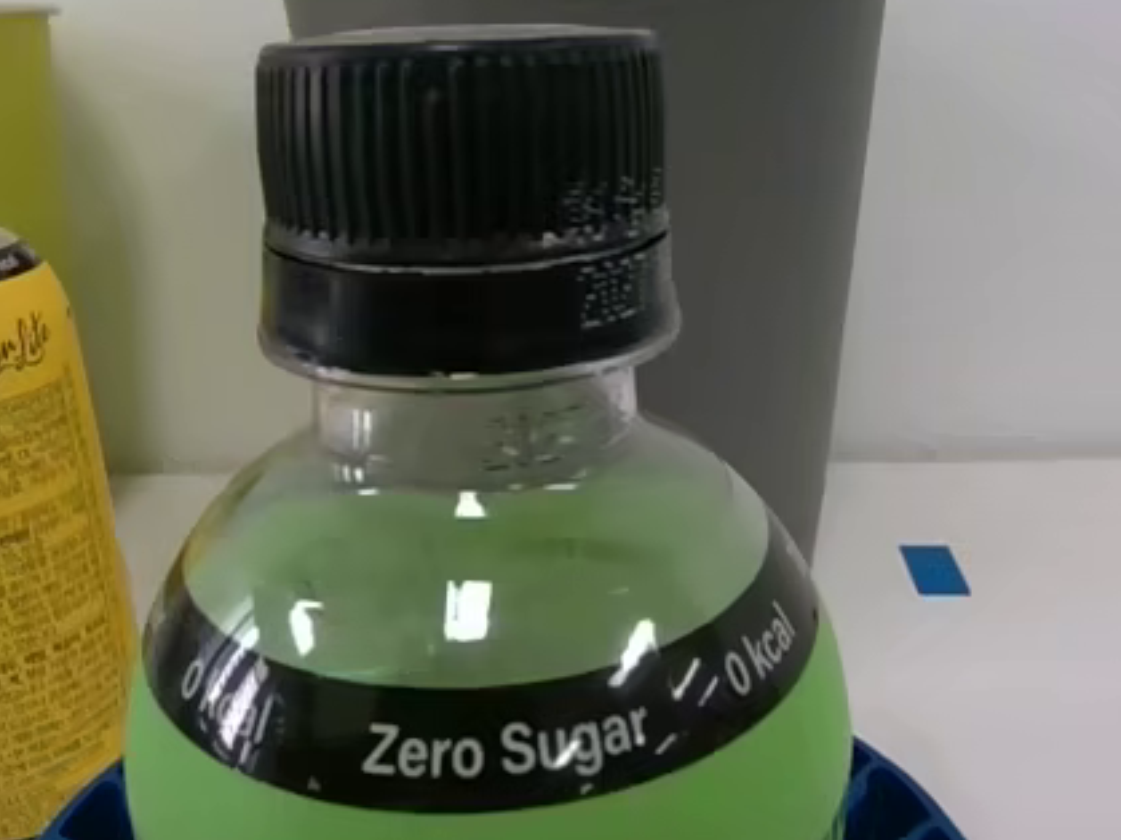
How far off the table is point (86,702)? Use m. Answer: 0.058
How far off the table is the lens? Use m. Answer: 0.211
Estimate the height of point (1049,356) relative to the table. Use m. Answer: 0.048
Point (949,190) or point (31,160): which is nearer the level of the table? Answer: point (949,190)
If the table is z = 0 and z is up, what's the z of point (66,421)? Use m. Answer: 0.129
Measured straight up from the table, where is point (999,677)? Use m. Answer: 0.000
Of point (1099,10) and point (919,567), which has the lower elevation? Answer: point (919,567)
